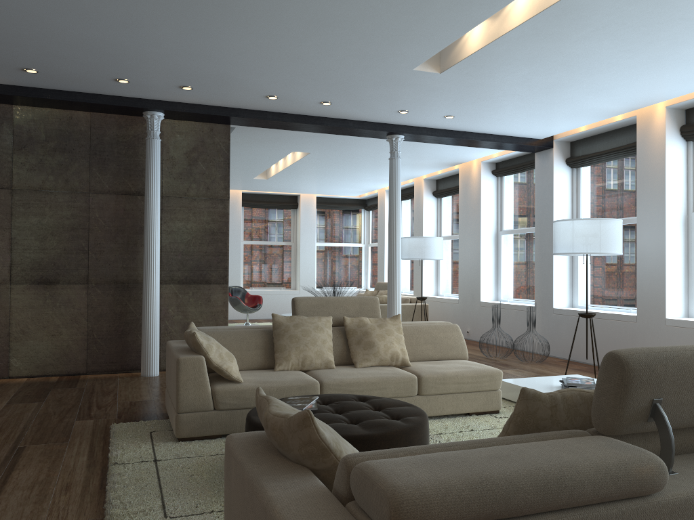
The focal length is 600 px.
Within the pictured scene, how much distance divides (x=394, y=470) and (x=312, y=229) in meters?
13.3

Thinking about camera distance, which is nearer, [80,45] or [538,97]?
[80,45]

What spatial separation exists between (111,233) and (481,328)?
5990 millimetres

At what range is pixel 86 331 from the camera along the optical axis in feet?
21.7

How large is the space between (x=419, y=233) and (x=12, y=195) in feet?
24.8

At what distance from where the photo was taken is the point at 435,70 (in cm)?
553

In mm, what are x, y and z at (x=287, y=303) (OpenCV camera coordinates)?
(-1419, 1046, 14384)

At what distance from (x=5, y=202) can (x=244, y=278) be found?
321 inches

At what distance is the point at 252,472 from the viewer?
1.73 metres

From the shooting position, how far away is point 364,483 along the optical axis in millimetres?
1428

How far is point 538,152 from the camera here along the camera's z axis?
862 centimetres

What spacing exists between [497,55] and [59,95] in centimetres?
435

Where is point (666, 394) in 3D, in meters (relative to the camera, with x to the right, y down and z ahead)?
(0.96, 0.40, 1.80)

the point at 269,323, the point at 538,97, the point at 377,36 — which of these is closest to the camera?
the point at 377,36

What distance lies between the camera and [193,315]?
23.0ft

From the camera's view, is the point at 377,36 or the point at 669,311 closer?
the point at 377,36

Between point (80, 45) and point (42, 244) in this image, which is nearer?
point (80, 45)

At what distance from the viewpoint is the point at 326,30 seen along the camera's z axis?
456 cm

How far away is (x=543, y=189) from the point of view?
850 centimetres

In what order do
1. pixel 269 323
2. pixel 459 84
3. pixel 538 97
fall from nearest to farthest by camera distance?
pixel 459 84, pixel 538 97, pixel 269 323

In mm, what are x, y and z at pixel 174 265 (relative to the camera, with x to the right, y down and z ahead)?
(-1991, 59, 6939)

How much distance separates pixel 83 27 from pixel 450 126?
4491mm

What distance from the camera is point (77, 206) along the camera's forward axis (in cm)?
659
